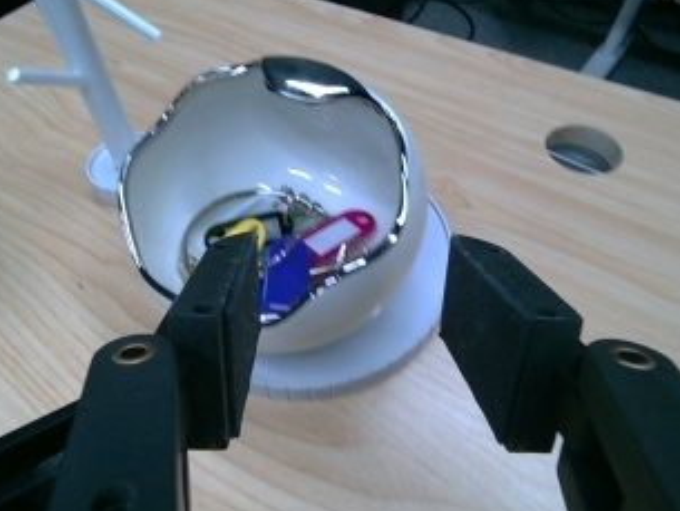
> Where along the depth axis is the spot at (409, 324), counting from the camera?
24.7 centimeters.
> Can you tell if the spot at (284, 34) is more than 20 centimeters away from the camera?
Yes.
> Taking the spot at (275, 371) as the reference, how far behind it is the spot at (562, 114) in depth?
12.7 centimeters.
